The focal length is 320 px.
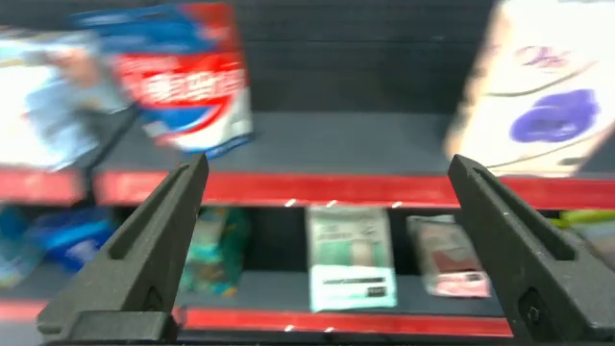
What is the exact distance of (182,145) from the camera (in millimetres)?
401

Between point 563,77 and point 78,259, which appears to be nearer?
point 563,77

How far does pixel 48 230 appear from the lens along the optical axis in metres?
0.618

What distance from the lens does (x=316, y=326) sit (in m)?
0.648

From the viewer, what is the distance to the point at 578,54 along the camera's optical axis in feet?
0.925

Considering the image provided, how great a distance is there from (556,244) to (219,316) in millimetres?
659

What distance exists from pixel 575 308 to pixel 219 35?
0.333 meters

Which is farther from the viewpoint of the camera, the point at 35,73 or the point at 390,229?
the point at 390,229

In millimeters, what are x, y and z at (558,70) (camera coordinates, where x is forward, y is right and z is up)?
(292, 233, 99)

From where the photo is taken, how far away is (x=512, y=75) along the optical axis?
0.304 meters

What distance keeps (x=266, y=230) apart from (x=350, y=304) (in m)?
0.273

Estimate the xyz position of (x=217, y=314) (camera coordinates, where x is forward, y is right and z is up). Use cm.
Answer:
(63.9, -17.5, -27.3)

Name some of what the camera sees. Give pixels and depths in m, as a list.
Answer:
- shelved pack (543, 86): 0.304 m

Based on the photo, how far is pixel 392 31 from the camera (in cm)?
54.9

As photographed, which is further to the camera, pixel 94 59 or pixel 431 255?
pixel 431 255

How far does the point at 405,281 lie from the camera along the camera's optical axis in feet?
2.311

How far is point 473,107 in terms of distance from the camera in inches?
13.97

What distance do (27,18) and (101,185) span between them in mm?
406
